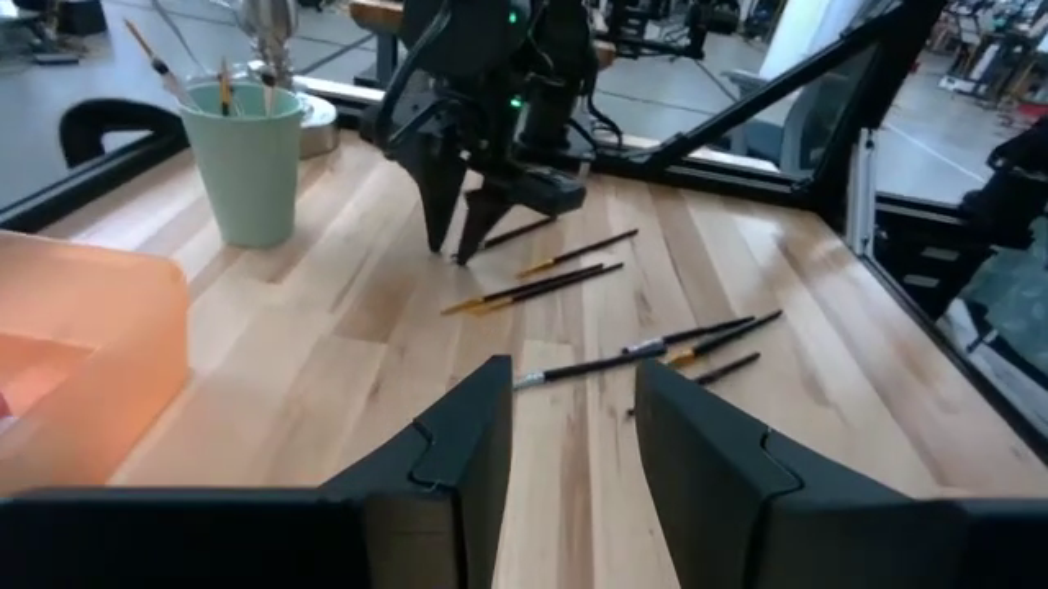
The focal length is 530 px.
Query: How far back from the lens is the pale green cup @ (246, 141)? Use a full sentence.
Result: Along the camera's viewing axis, the pale green cup @ (246, 141) is 366 mm out.
Query: what length is the pale green cup @ (246, 141)
Use a full sentence.
Result: Measured end to end, the pale green cup @ (246, 141) is approximately 125 mm.
Query: How far does the pale green cup @ (246, 141) sit from the thin dark paintbrush @ (475, 301)? Use a full sentence.
Result: Taking depth into account, the thin dark paintbrush @ (475, 301) and the pale green cup @ (246, 141) are 196 mm apart.
